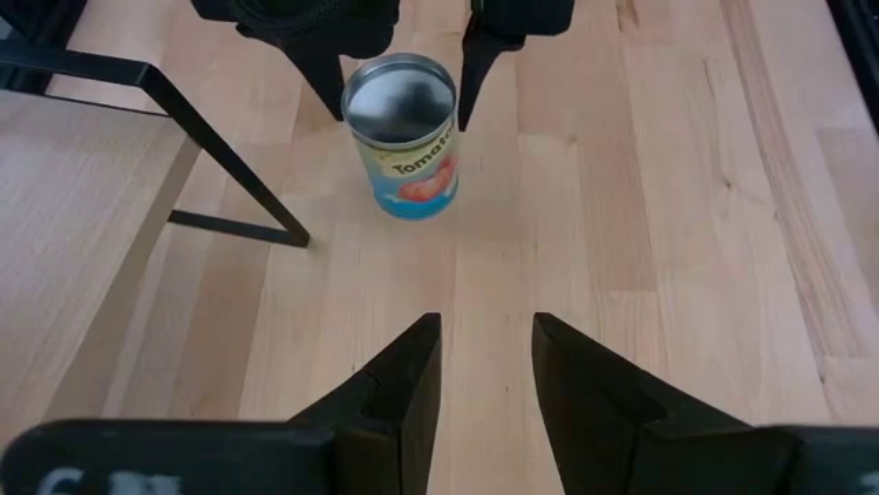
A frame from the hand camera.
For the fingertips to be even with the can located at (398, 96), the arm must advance 181 millimeters.
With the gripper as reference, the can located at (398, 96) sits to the left.
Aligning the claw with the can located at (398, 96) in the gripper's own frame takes 37 millimeters left and 52 millimeters up.
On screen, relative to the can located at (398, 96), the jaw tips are lower.
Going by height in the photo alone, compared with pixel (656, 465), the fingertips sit higher.
